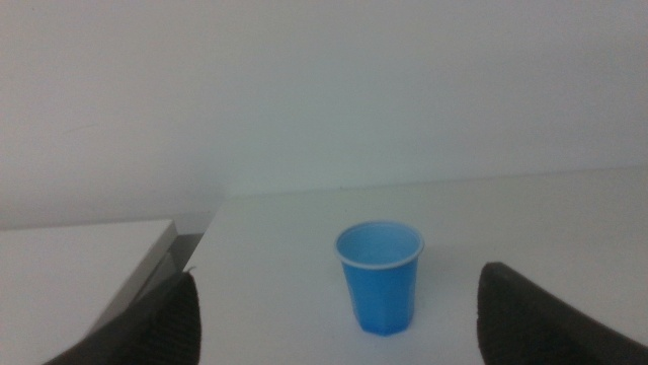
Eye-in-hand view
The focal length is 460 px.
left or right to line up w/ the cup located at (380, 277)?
right

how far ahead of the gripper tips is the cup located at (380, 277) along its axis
7.4 inches

